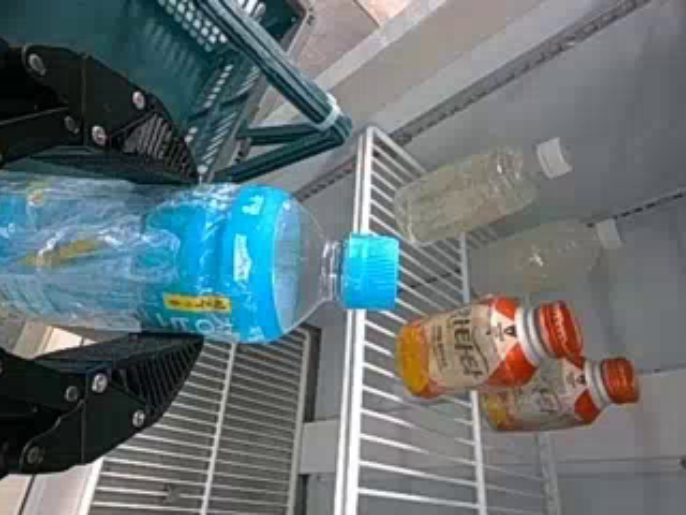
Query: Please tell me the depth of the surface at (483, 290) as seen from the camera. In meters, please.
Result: Its depth is about 0.503 meters.
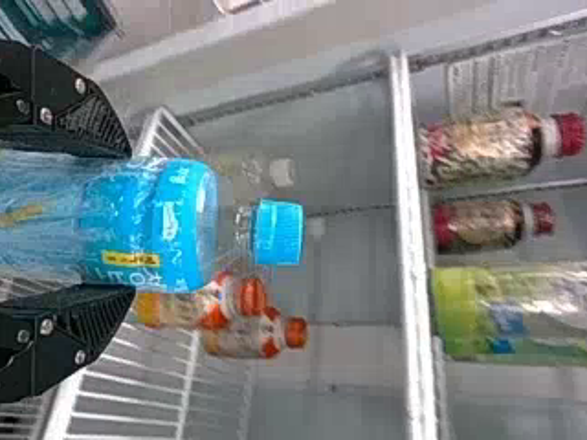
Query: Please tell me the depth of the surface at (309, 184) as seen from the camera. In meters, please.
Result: Its depth is about 0.625 meters.
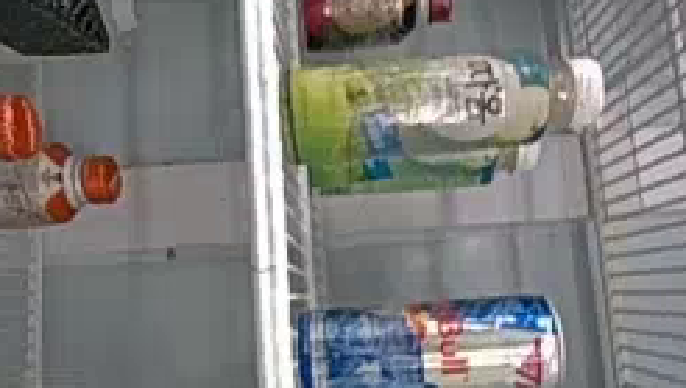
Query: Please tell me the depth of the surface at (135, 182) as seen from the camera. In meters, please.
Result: Its depth is about 0.619 meters.
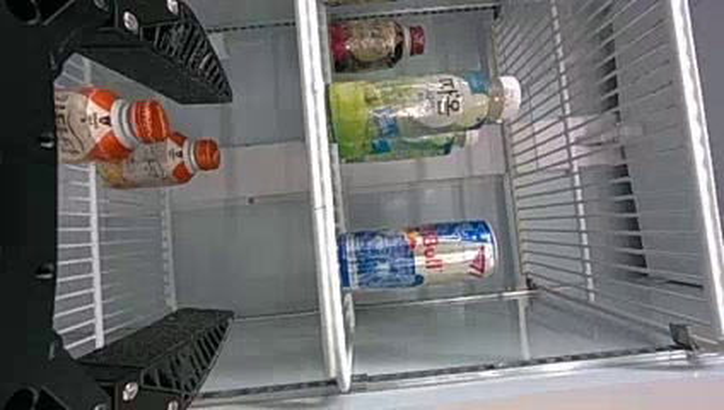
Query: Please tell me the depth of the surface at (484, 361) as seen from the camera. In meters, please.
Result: Its depth is about 0.311 meters.
